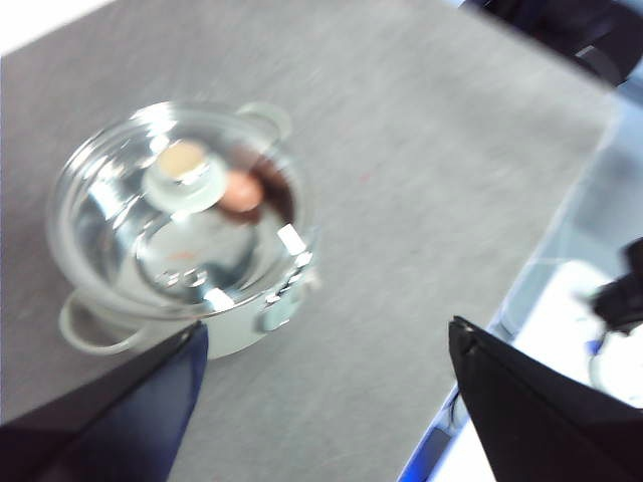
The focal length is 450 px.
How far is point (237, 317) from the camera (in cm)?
40.9
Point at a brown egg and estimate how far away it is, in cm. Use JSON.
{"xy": [244, 190], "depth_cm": 51.9}
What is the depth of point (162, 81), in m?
0.689
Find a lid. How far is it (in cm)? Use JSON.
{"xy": [188, 223], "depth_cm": 55.5}
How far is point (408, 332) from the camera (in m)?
0.544
